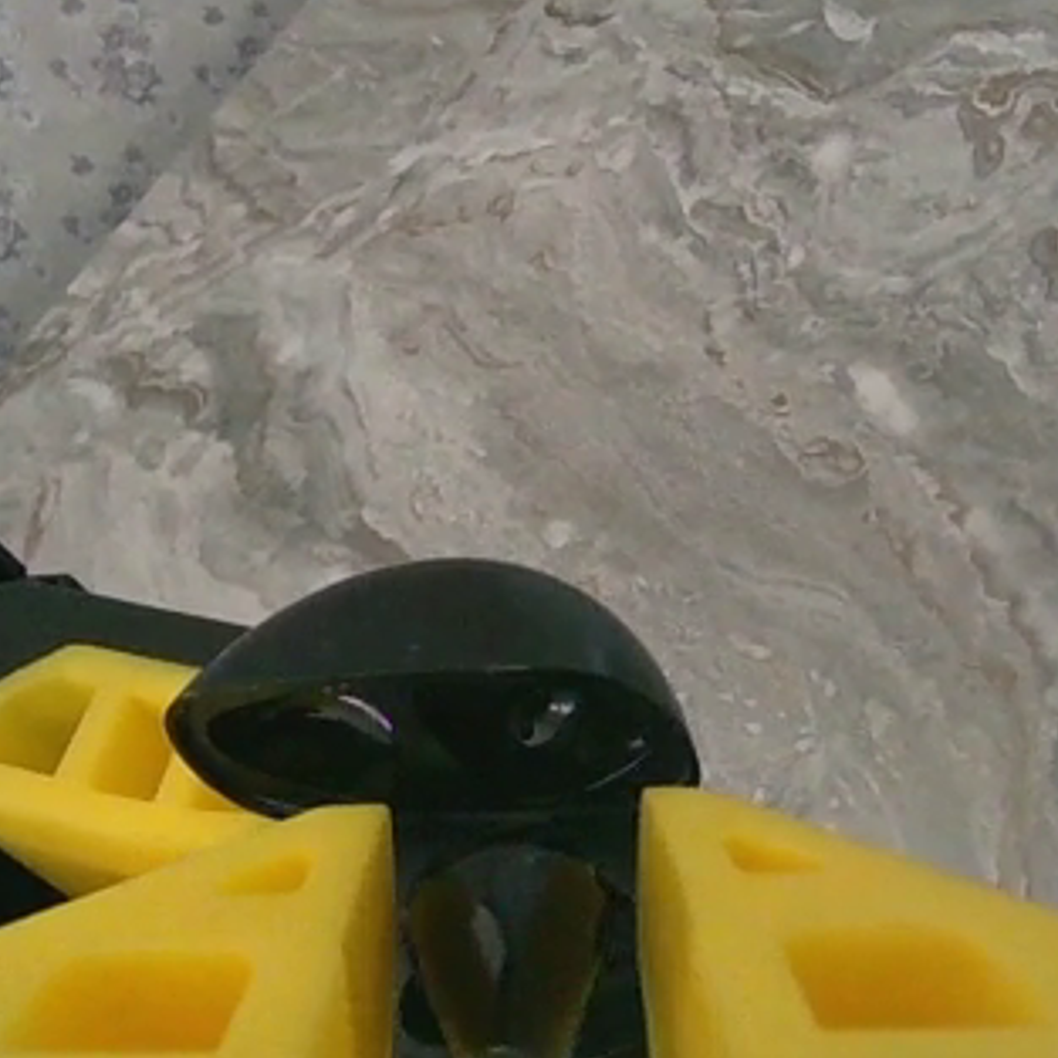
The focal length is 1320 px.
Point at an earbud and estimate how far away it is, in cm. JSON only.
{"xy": [508, 971], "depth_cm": 9.4}
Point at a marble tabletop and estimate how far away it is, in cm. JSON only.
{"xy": [1042, 295], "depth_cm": 40.8}
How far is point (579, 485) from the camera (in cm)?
45.1
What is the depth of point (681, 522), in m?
0.424
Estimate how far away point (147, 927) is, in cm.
7.2
